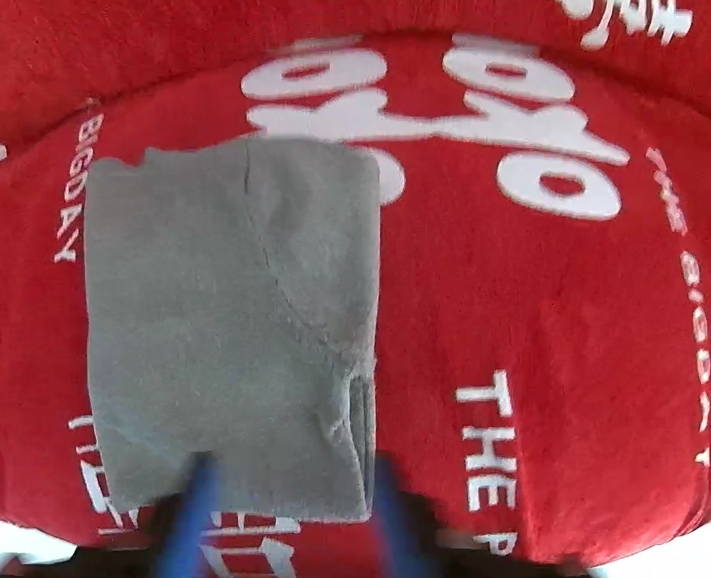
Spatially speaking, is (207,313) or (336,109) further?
(336,109)

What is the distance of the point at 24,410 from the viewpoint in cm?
29.9

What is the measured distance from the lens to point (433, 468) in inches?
10.60

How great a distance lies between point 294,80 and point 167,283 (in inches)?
9.29

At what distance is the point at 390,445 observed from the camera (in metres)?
0.271

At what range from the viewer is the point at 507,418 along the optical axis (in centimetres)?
26.6

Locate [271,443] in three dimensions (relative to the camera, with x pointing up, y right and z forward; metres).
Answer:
(-0.097, -0.052, 0.239)

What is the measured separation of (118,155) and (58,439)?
11.52 inches

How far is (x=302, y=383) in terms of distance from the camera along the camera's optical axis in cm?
24.3

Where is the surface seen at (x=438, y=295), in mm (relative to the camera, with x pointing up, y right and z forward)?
(-4, 60, 292)

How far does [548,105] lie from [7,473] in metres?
0.696

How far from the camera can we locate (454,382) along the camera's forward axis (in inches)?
10.90

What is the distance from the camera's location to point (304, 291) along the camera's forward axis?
0.255m

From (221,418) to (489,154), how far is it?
0.296m

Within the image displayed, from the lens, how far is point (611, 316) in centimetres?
28.8

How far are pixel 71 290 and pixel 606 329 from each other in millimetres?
471

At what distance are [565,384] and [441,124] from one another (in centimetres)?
23.3

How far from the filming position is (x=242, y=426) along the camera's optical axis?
9.44 inches

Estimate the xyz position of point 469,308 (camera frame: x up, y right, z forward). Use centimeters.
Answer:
(-1.2, 8.3, 28.9)
